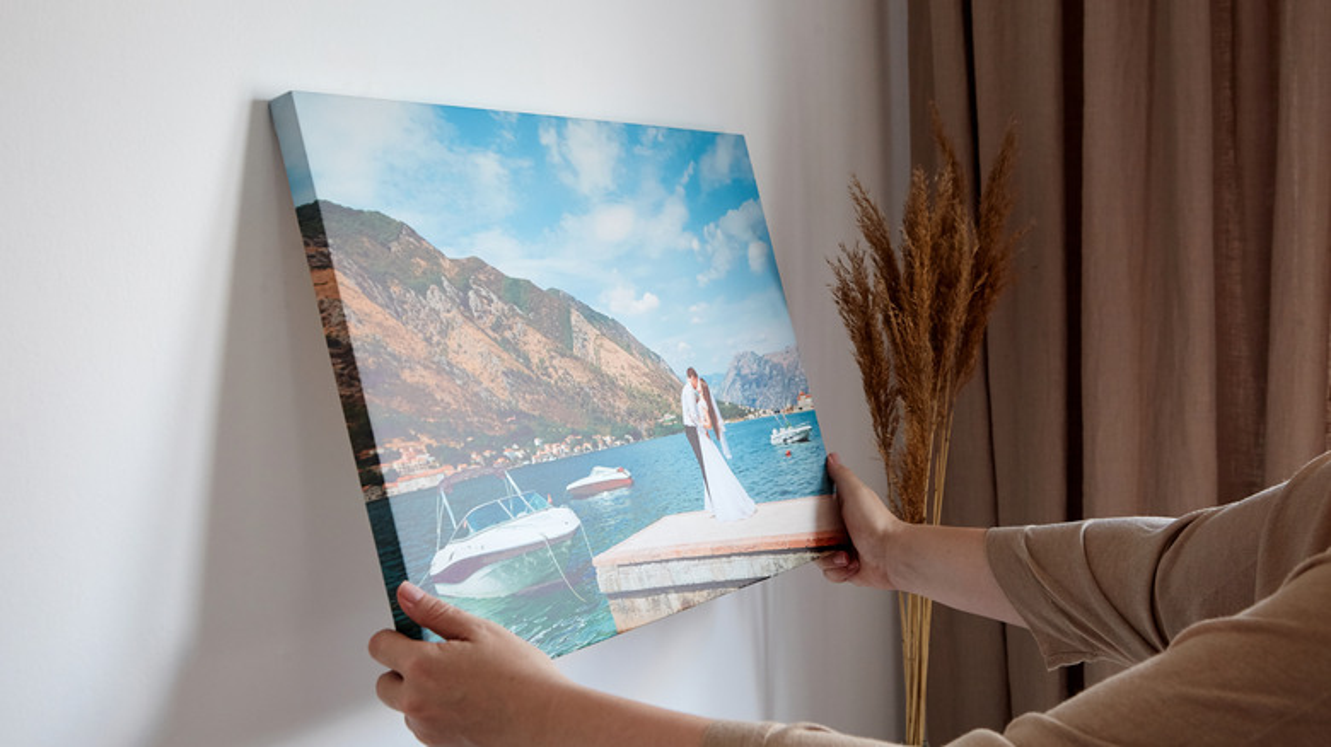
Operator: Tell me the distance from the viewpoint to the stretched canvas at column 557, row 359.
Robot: 115.7 cm
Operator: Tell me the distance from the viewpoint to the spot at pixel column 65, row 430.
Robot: 95.7 cm
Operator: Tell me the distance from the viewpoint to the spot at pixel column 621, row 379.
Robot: 120.8 cm
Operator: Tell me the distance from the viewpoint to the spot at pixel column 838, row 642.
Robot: 162.8 cm
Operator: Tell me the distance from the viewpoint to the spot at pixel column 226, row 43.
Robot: 102.6 cm
